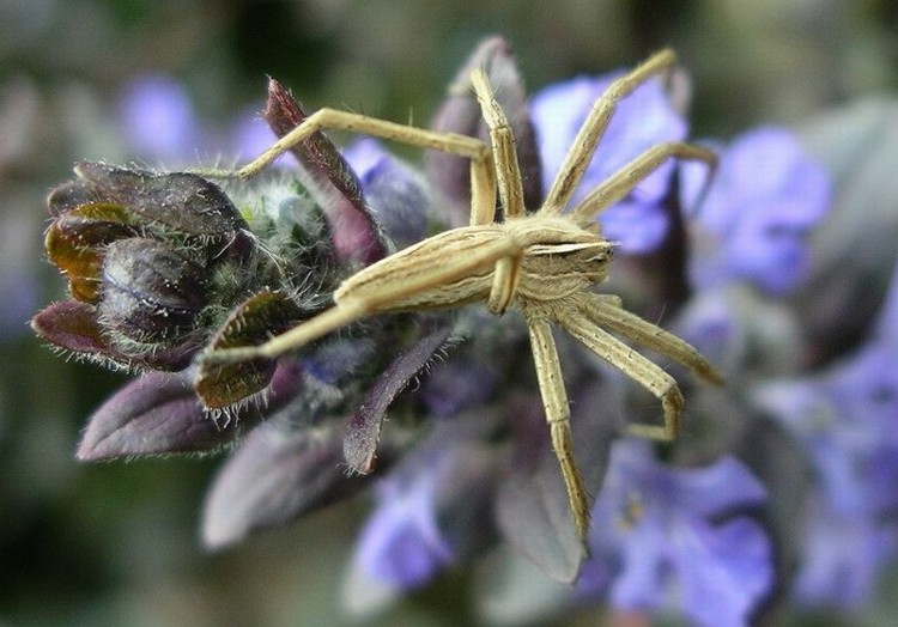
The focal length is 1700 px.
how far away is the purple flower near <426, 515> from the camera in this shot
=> It's about 8.2 cm away.
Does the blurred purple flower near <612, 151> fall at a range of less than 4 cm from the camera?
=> No
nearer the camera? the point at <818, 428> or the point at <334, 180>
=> Closer: the point at <334, 180>
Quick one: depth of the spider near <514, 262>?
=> Roughly 7.6 cm.
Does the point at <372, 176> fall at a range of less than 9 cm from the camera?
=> Yes
